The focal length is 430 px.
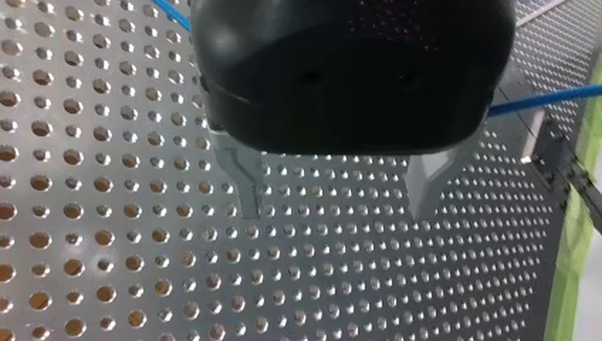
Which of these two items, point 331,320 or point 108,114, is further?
point 331,320

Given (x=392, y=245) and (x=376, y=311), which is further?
(x=392, y=245)

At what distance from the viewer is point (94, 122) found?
23.5 centimetres

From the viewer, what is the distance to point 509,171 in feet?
1.55

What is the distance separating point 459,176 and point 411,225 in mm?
93

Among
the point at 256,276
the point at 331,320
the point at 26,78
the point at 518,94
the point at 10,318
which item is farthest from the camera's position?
the point at 518,94

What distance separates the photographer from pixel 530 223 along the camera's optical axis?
1.548ft

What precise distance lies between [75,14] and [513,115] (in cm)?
46.1

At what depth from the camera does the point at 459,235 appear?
39.5 centimetres

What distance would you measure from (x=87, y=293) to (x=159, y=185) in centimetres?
6.8

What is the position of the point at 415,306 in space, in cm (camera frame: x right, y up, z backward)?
(8.6, -9.6, -34.0)

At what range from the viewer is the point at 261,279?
0.883 feet

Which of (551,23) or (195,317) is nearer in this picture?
(195,317)

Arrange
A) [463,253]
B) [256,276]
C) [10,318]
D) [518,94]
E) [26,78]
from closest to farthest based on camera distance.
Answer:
[10,318], [26,78], [256,276], [463,253], [518,94]

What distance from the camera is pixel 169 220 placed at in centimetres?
24.5

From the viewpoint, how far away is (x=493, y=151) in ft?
1.53

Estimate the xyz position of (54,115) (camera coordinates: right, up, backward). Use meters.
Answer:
(-0.130, 0.035, -0.225)

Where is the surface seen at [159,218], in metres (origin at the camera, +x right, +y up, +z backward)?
(-0.082, -0.019, -0.242)

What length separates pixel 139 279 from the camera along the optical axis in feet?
0.75

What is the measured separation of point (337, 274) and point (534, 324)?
251 mm

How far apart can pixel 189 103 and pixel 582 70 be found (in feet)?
2.18

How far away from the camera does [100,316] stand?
21.3cm

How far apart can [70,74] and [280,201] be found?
14.3 centimetres
